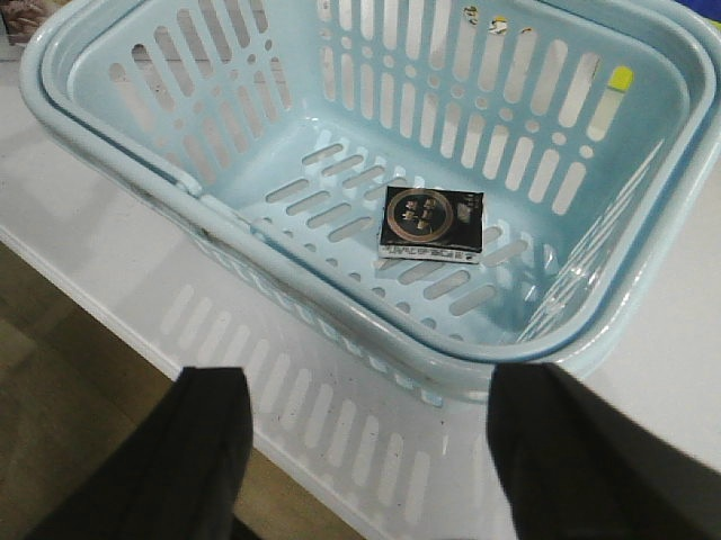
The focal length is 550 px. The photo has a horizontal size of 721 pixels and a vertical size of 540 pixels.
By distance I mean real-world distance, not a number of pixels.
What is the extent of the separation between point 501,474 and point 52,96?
270mm

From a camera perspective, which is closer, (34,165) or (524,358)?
(524,358)

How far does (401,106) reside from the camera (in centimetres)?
42.8

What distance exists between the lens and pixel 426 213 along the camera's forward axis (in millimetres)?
408

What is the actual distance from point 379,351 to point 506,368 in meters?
0.100

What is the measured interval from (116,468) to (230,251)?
16.0 cm

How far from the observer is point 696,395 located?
0.365 m

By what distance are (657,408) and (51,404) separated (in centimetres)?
119.7

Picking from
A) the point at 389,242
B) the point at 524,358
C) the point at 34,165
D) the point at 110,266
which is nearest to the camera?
the point at 524,358

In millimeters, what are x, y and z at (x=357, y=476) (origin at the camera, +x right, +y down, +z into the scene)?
(1, 140, 354)

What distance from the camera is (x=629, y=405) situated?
365mm

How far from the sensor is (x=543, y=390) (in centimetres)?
10.0

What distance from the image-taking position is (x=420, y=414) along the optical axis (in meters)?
0.370

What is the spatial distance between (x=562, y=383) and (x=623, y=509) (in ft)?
0.091

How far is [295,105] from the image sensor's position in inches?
18.69

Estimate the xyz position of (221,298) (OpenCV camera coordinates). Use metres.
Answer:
(-0.103, 0.032, 0.421)

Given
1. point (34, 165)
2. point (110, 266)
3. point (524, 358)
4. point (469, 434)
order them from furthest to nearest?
point (34, 165), point (110, 266), point (469, 434), point (524, 358)

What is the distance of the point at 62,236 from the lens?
457mm

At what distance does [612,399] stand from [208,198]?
0.288 metres

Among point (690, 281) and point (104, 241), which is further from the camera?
point (104, 241)

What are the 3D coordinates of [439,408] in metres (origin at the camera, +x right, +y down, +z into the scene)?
(0.055, 0.101, 0.369)

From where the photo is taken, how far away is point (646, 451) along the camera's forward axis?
0.078m

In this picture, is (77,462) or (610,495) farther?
(77,462)
